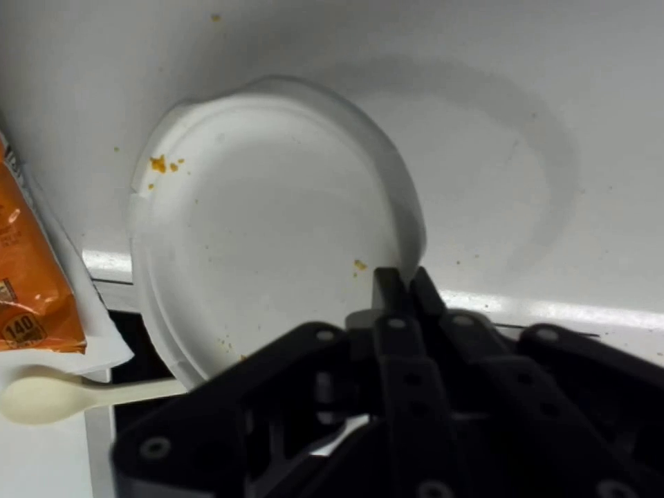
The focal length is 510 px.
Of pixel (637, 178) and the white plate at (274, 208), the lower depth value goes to the white plate at (274, 208).
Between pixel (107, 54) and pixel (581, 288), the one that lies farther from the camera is pixel (581, 288).
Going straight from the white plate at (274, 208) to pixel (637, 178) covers 17.5 cm.
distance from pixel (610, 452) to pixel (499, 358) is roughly 3.0 cm
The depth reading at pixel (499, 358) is 10.7 cm.
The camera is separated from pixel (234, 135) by 18.6 cm.
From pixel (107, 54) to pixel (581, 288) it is 26.0 cm.
